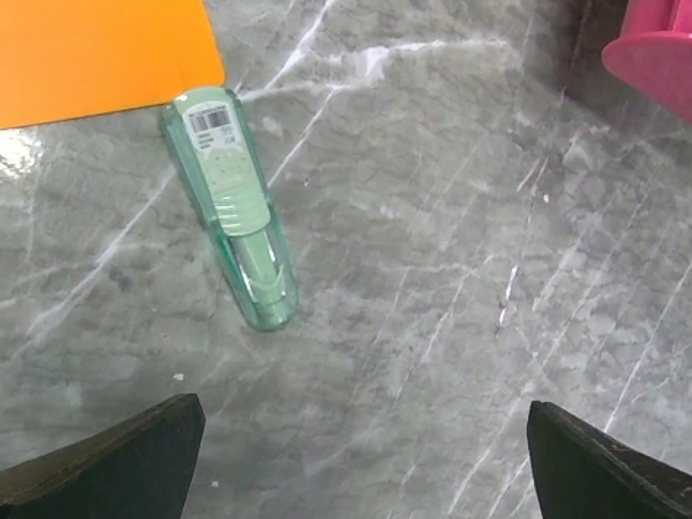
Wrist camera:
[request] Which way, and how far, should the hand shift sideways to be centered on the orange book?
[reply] left by 10.4 centimeters
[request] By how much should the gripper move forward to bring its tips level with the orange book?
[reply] 8.7 centimeters
